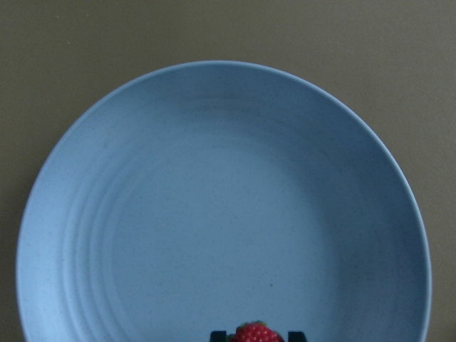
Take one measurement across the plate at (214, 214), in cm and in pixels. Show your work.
Actual span ≈ 21.1 cm
Opposite edges: (28, 201), (415, 201)
Apparent span = 415 − 28 = 387 px
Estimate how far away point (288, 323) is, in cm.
19.0
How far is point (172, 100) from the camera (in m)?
0.200
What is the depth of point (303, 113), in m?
0.187
